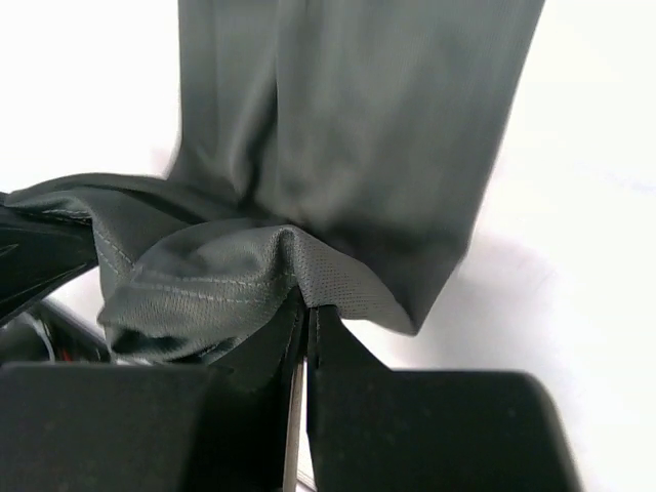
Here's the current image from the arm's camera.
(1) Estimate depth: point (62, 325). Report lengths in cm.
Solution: Somewhere near 43.5 cm.
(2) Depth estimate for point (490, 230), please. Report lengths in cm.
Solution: About 19.0 cm from the camera.
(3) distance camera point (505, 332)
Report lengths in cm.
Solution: Maybe 20.3 cm.
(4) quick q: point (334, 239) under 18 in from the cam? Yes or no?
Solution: Yes.
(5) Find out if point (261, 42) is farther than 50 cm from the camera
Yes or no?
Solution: No.
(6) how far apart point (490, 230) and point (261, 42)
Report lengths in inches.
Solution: I get 6.1 in.
